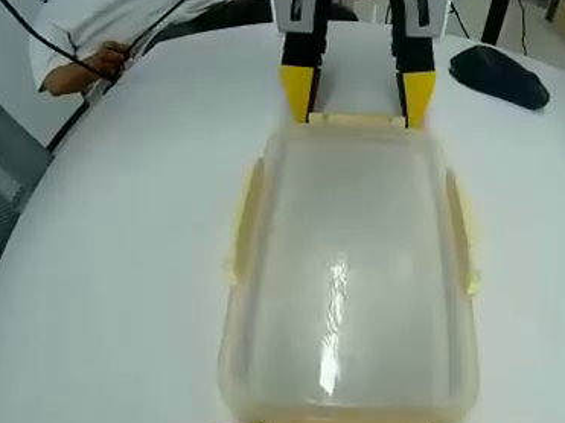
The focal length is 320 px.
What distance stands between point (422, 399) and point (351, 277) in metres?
0.07

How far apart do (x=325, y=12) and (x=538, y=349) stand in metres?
0.23

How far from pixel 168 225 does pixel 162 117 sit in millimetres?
129

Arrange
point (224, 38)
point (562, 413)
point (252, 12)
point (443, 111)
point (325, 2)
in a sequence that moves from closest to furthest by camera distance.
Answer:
point (562, 413) → point (325, 2) → point (443, 111) → point (224, 38) → point (252, 12)

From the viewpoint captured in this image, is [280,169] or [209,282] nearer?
[209,282]

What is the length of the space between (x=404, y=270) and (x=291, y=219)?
65 millimetres

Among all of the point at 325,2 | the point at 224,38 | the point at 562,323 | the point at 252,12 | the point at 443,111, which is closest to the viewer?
the point at 562,323

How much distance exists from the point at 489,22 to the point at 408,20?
0.57 metres

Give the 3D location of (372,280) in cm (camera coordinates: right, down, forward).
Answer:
(4.2, 3.2, 14.3)

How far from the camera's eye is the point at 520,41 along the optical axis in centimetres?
206.5

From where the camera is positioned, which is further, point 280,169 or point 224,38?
point 224,38

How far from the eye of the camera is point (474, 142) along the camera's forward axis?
20.1cm

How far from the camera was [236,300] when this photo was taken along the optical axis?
0.15m

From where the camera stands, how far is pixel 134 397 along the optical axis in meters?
0.13

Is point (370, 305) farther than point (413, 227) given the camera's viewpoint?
No

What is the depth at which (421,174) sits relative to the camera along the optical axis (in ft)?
0.59

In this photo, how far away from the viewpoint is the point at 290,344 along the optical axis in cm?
13.1

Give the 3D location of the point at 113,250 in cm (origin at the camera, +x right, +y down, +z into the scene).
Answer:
(-10.9, 1.9, 18.5)

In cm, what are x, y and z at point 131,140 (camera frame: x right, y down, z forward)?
(-13.2, -6.6, 25.5)

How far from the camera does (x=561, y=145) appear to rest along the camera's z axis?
0.644ft

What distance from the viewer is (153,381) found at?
132mm

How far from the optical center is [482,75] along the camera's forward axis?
235 mm

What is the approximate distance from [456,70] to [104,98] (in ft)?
1.25
